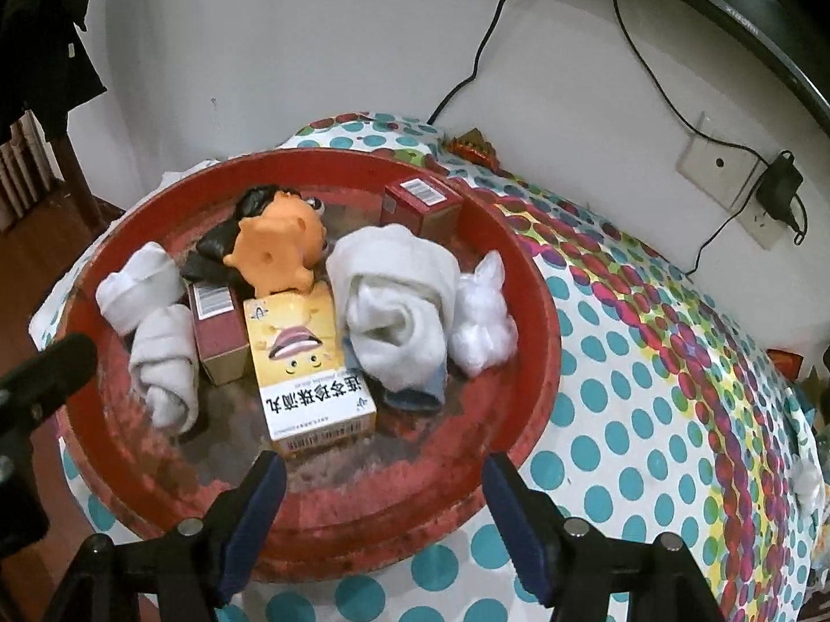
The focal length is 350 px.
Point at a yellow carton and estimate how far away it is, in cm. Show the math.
Location: (316, 402)
Edge pixels: (257, 380), (343, 358)
Apparent size = sqrt((343 - 257)**2 + (380 - 358)**2) = 89 px
Actual size ~ 4.4 cm
Depth = focal length * actual size / apparent size = 350 * 4.4 / 89 = 17.3 cm
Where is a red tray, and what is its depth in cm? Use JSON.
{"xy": [367, 503], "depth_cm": 16.6}
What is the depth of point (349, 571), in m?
0.12
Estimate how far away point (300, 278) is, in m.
0.19
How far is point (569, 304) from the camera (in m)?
0.26
